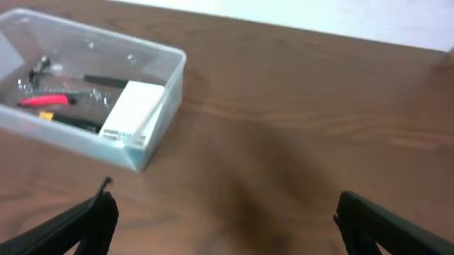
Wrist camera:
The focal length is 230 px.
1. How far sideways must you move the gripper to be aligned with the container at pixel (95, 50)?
0.23 meters to the left
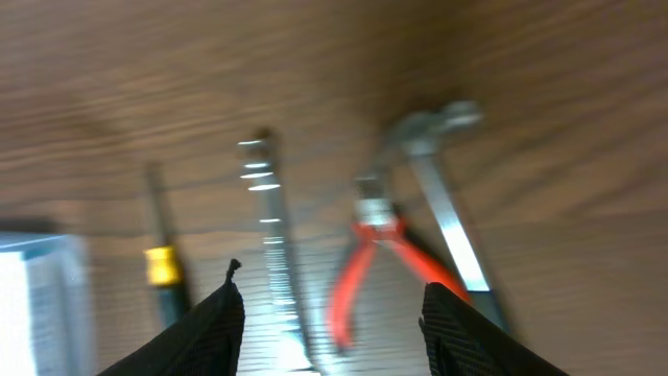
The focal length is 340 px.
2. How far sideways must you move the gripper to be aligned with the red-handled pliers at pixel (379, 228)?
0.03 meters to the right
